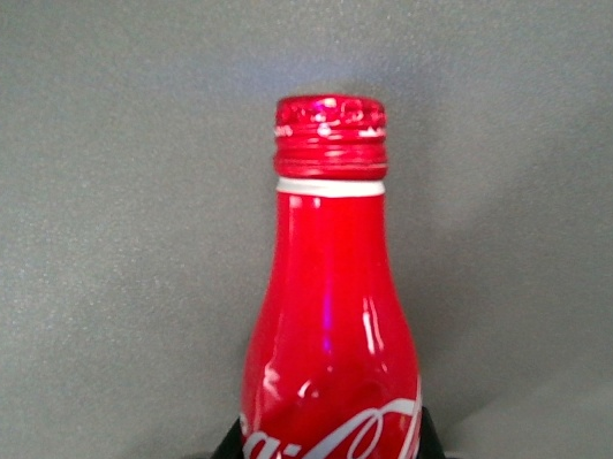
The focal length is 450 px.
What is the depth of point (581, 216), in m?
0.14
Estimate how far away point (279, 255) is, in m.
0.10
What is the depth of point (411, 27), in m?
0.12
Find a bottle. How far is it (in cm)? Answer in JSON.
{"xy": [331, 414], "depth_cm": 9.4}
